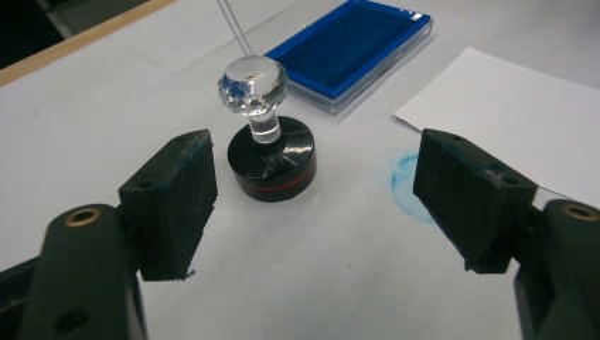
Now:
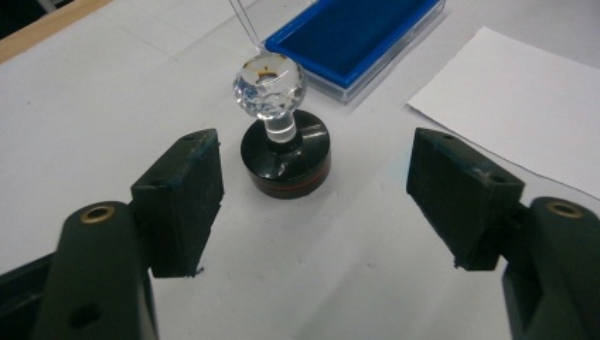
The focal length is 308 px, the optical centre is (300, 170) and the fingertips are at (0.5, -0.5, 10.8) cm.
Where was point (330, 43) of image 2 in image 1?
[321, 60]
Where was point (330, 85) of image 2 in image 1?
[319, 97]
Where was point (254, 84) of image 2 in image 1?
[236, 81]
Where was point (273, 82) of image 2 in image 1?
[256, 80]
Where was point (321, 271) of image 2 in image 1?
[301, 272]
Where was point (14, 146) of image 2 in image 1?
[15, 152]
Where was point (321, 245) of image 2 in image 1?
[303, 247]
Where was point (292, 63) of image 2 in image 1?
[273, 63]
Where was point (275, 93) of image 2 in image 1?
[257, 91]
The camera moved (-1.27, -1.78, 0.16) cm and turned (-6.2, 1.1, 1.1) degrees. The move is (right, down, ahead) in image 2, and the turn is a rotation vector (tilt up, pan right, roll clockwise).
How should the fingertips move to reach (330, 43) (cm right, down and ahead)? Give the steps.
Match in image 1: (321, 60)
Lens distortion: small
Without the rotation = (321, 60) rotated by (6.2, -1.1, -1.1) degrees = (313, 21)
Shift in y = 21 − 43 = -22 px
Pixels from centre = 21 − 170 = -149 px
Depth = (focal length × move down − pixels from centre × move ahead) / shift = (308 × (-1.78) − (-149) × 0.16) / (-22) = (-548.24 − (-23.84)) / (-22) = -524.4 / (-22) = 23.8 cm
Right of the camera = (x − centre x) × depth / focal length = (330 − 300) × 23.8 / 308 = 2.3 cm
Down from the camera = (y − centre y) × depth / focal length = (43 − 170) × 23.8 / 308 = -9.8 cm
Offset = (right, down, depth) − fingertips = (2.3, -9.8, 23.8) − (0.5, -0.5, 10.8) = (1.8, -9.3, 13.0) cm
Is that point where the fingertips would close? no
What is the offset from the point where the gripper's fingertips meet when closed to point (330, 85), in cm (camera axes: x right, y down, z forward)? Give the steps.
Match in image 1: (319, 97)
Lens distortion: small
Without the rotation = (319, 97) rotated by (6.2, -1.1, -1.1) degrees = (312, 61)
Shift in y = 61 − 85 = -24 px
Pixels from centre = 61 − 170 = -109 px
Depth = (focal length × move down − pixels from centre × move ahead) / shift = (308 × (-1.78) − (-109) × 0.16) / (-24) = (-548.24 − (-17.44)) / (-24) = -530.8 / (-24) = 22.1 cm
Right of the camera = (x − centre x) × depth / focal length = (330 − 300) × 22.1 / 308 = 2.2 cm
Down from the camera = (y − centre y) × depth / focal length = (85 − 170) × 22.1 / 308 = -6.1 cm
Offset = (right, down, depth) − fingertips = (2.2, -6.1, 22.1) − (0.5, -0.5, 10.8) = (1.7, -5.6, 11.3) cm
Is that point where the fingertips would close? no
